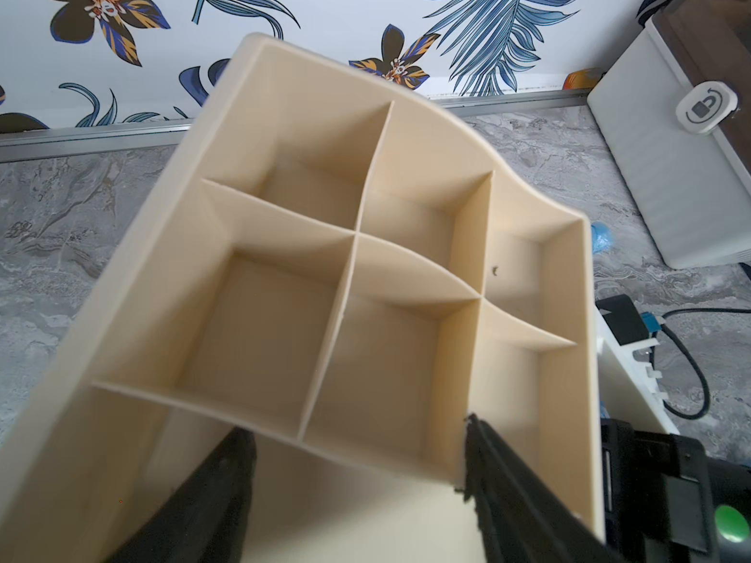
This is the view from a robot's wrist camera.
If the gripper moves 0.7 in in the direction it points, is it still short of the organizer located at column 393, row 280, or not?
yep
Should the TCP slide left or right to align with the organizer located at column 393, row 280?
For the organizer located at column 393, row 280, it's right.
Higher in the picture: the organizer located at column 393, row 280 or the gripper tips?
In the picture, the organizer located at column 393, row 280 appears higher than the gripper tips.
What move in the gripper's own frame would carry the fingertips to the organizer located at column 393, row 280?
It's 0.4 in right, 1.2 in up and 1.4 in forward.
